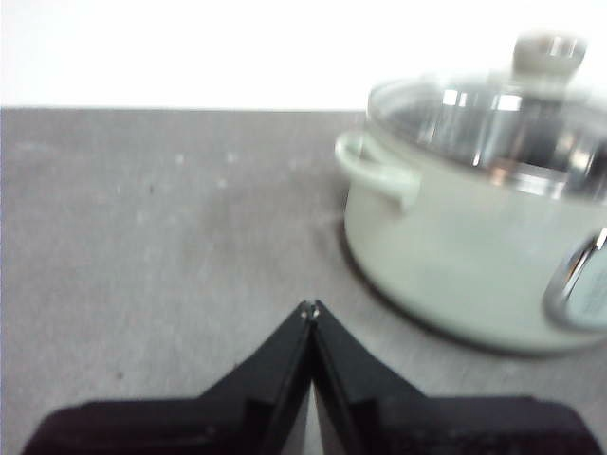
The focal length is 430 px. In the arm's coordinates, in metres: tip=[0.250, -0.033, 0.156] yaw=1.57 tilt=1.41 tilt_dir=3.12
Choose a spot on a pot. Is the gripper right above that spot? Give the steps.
Pot: pixel (473, 236)
Going straight down, the gripper lands: below the image
Error right in the image ≈ 0.104 m
Error up in the image ≈ 0.124 m
Image right, in the arm's axes = (cos(yaw), sin(yaw)) = (cos(1.57), sin(1.57)) = (0.001, 1.000)
Image up, in the arm's axes = (-sin(yaw), cos(yaw)) = (-1.000, 0.001)
Move = error right × image right + error up × image up = 0.104 × (0.001, 1.000) + 0.124 × (-1.000, 0.001) = (-0.124, 0.104) m
Goal = tip + move = (0.250, -0.033) + (-0.124, 0.104) = (0.126, 0.071) m
Length of the move = √((-0.124)² + 0.104²) = 0.162 m
Lined up (within 0.02 m)? 0.162 ≥ 0.02, so no
